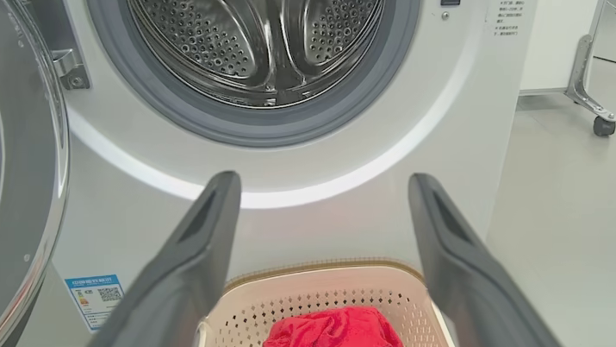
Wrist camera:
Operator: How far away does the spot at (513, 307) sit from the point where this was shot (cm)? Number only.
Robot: 6.5
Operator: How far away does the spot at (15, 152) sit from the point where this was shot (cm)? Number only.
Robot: 31.4
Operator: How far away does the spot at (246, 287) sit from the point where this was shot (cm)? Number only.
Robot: 53.7
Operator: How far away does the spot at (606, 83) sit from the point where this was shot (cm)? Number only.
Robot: 136.3
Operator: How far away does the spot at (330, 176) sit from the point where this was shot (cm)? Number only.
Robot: 52.8
